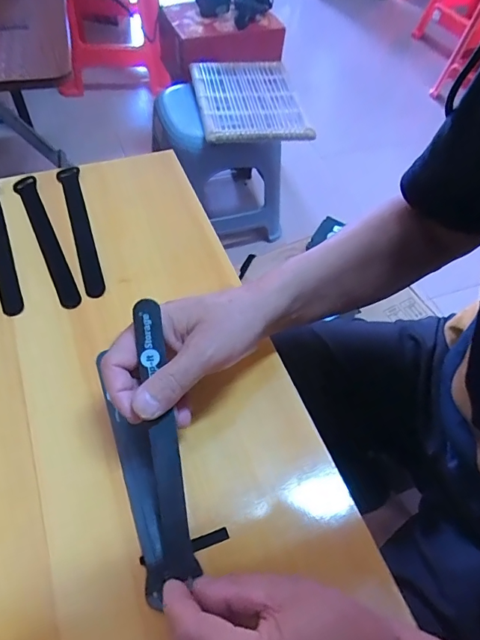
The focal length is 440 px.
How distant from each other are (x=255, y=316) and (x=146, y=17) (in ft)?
5.36

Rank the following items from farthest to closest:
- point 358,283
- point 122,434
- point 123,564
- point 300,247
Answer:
1. point 300,247
2. point 358,283
3. point 122,434
4. point 123,564

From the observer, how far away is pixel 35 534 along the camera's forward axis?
29.9 centimetres

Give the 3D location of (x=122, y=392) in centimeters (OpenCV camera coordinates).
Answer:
(-8.0, 4.9, 29.9)

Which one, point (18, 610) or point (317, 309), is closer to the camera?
point (18, 610)

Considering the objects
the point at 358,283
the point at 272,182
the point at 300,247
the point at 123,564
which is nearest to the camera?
the point at 123,564

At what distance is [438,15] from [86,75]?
1.54m

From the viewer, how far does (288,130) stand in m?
0.92

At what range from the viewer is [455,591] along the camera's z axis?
38.8 cm

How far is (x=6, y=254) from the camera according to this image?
45.6 centimetres

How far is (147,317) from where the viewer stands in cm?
30.1

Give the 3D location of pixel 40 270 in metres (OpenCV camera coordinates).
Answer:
(-0.199, -0.049, 0.439)

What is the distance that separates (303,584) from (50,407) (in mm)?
223

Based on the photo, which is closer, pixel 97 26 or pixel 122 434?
pixel 122 434

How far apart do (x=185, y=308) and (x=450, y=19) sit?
7.481 feet

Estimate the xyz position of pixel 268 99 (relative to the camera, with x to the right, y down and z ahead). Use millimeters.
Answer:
(64, -494, 985)

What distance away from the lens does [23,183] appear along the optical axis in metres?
0.50

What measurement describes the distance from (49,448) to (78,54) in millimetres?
1349

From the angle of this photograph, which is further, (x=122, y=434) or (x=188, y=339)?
(x=122, y=434)

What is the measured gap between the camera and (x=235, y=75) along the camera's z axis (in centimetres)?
100.5

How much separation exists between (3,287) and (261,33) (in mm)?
1022

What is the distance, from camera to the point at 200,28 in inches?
42.62

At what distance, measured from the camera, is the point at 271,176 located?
1.01 meters
